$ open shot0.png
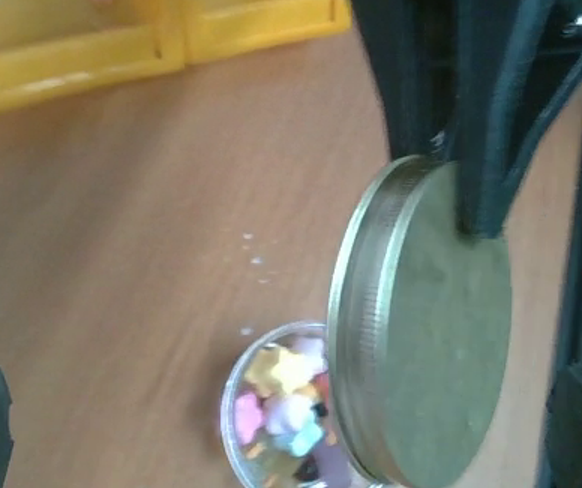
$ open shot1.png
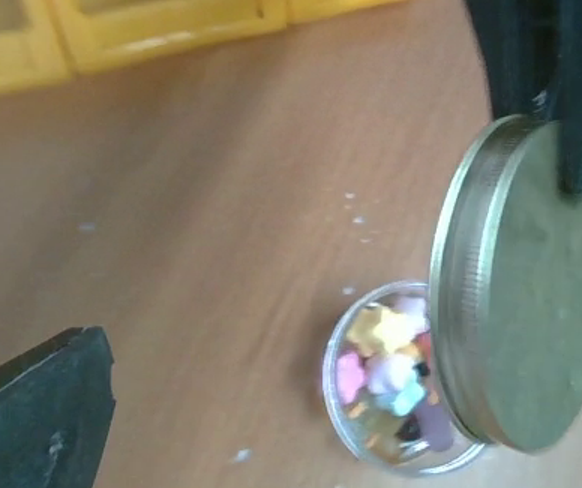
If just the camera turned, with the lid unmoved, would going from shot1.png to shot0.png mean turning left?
no
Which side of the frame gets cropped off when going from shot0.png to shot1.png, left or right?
right
